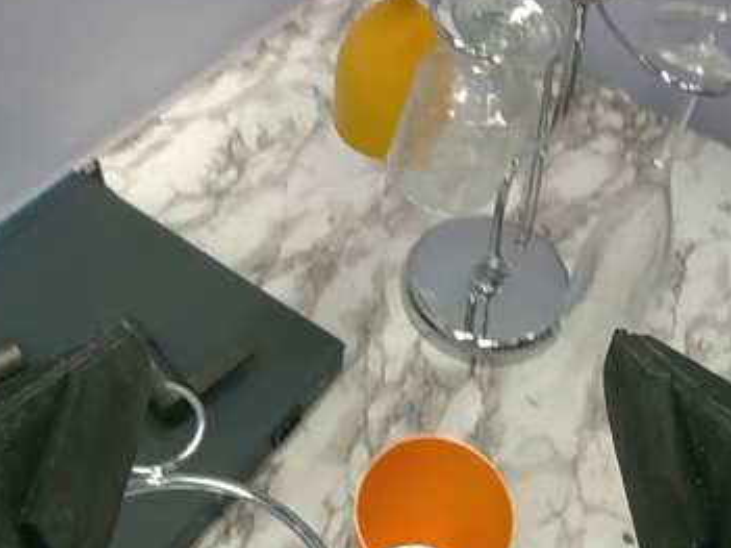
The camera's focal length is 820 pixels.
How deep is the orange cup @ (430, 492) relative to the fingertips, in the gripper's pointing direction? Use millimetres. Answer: 114
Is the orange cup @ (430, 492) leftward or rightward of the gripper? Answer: right
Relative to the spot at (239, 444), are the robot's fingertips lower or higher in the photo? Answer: higher
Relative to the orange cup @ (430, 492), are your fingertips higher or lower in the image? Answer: higher
